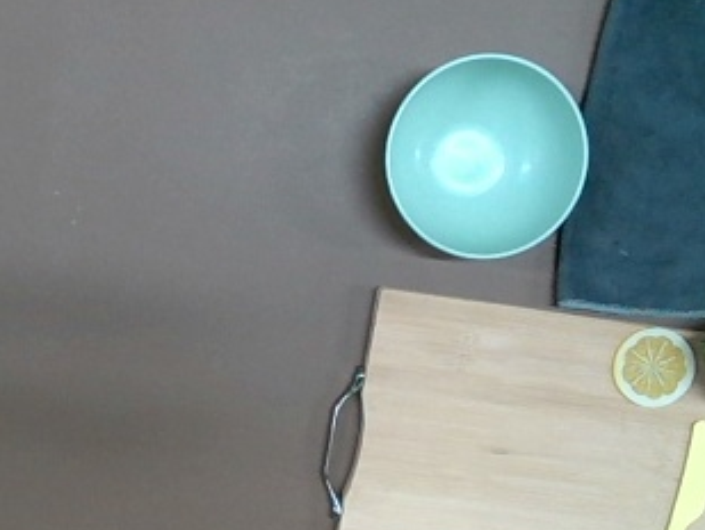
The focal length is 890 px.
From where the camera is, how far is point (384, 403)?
64.8 cm

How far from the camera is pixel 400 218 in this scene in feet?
2.121

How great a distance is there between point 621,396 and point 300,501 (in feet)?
0.807

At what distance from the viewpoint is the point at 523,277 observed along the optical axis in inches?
26.11

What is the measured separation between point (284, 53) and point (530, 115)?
0.174 meters

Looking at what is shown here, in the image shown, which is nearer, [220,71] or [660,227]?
[220,71]

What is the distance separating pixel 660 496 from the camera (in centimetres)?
67.9

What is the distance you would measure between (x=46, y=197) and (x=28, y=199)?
0.044 ft

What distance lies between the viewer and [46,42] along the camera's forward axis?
603 millimetres

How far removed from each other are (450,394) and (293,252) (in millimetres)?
153

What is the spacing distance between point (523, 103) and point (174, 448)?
13.63 inches

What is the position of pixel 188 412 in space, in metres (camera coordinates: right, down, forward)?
(-0.121, 0.109, 0.639)

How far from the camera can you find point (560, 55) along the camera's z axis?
650mm

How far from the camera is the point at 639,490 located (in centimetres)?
67.7

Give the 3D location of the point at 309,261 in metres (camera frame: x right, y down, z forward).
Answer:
(-0.033, -0.002, 0.641)

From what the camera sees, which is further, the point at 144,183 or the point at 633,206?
the point at 633,206

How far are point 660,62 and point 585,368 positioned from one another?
0.722 ft

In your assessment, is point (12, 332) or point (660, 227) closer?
point (12, 332)

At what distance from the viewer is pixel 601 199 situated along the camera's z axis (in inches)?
26.02

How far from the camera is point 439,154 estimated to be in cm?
63.4

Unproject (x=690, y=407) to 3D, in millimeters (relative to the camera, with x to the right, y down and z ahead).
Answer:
(242, 105, 677)
